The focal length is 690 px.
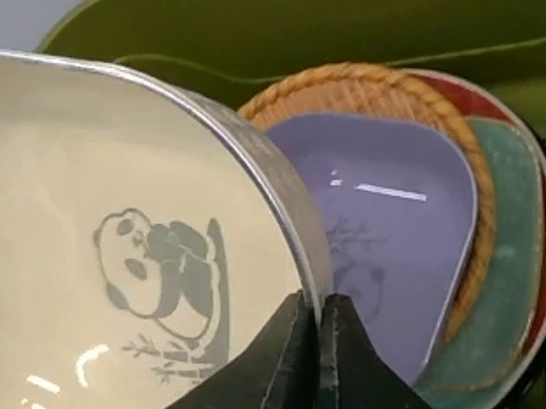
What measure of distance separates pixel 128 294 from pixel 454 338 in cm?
15.6

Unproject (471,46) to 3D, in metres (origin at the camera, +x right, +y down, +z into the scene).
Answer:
(0.113, -0.090, 0.385)

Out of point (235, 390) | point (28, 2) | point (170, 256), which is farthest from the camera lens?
point (28, 2)

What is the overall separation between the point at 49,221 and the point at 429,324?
0.157m

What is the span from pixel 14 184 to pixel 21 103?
0.027m

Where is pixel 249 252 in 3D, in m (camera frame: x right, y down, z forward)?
(-0.006, 0.013, 0.182)

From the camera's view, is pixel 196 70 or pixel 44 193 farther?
pixel 196 70

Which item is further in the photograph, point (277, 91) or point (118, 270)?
point (277, 91)

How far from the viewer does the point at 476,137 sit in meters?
0.319

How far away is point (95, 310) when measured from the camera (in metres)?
0.215

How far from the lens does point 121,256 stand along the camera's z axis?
206 millimetres

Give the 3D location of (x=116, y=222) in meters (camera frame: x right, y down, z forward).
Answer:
(-0.045, 0.006, 0.203)

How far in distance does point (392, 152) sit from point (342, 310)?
20.3 centimetres

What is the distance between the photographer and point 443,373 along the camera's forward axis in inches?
11.74

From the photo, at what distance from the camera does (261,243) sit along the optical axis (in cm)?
17.9

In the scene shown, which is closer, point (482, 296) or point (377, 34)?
point (482, 296)

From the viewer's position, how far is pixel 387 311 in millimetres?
305

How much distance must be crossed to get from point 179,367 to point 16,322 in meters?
0.056

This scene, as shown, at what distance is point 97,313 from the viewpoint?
215 mm

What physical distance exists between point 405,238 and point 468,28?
13.5 centimetres

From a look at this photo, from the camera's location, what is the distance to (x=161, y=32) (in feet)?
1.403

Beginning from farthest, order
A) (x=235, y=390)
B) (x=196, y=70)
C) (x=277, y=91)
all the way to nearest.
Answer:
(x=196, y=70) > (x=277, y=91) > (x=235, y=390)

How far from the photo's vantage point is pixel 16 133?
203 millimetres
